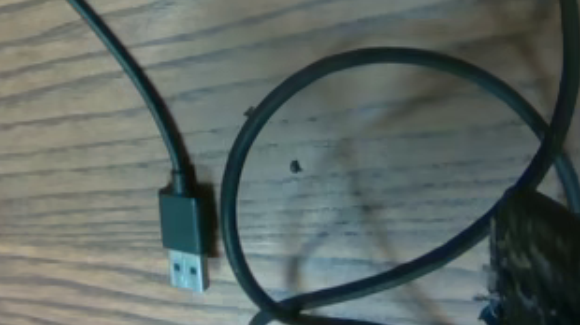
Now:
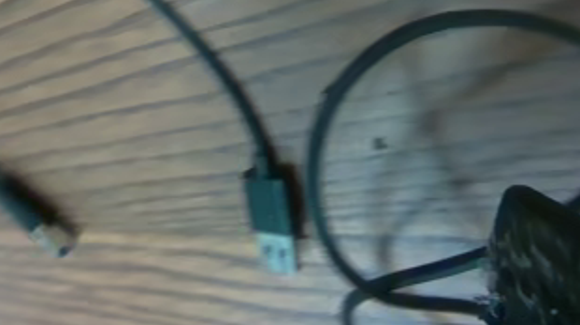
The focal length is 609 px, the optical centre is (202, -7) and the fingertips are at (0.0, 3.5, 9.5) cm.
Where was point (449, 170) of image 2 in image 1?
[359, 196]
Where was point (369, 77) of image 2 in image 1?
[291, 103]
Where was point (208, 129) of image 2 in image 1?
[130, 145]
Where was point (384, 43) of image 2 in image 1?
[308, 72]
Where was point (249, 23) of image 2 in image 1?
[179, 42]
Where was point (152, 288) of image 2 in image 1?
[61, 302]
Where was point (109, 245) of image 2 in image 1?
[20, 257]
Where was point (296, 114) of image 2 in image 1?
[217, 134]
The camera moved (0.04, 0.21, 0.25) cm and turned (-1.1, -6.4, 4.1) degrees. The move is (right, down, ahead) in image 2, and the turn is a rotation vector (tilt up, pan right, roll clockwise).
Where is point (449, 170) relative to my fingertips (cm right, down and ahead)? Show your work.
Match in image 1: (359, 196)
Lens distortion: small
Without the rotation = (359, 196) rotated by (1.1, 6.4, -4.1) degrees = (447, 176)
Shift in y = 176 − 170 = 6 px, too small to triangulate
Depth by eye ≈ 15.9 cm
Right of the camera = (x − centre x) × depth ÷ focal length = (449 − 202) × 15.9 ÷ 609 = 6.4 cm
Down from the camera = (y − centre y) × depth ÷ focal length = (170 − (-7)) × 15.9 ÷ 609 = 4.6 cm
Offset = (right, down, depth) − fingertips = (6.4, 4.6, 15.9) − (0.0, 3.5, 9.5) = (6.4, 1.1, 6.4) cm
Between the fingers? no
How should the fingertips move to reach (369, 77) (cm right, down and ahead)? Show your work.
Match in image 1: (291, 103)
Lens distortion: small
Without the rotation = (291, 103) rotated by (1.1, 6.4, -4.1) degrees = (369, 84)
Shift in y = 84 − 77 = 7 px, too small to triangulate
Depth by eye ≈ 16.3 cm
Right of the camera = (x − centre x) × depth ÷ focal length = (369 − 202) × 16.3 ÷ 609 = 4.5 cm
Down from the camera = (y − centre y) × depth ÷ focal length = (77 − (-7)) × 16.3 ÷ 609 = 2.2 cm
Offset = (right, down, depth) − fingertips = (4.5, 2.2, 16.3) − (0.0, 3.5, 9.5) = (4.5, -1.3, 6.8) cm
Between the fingers? no
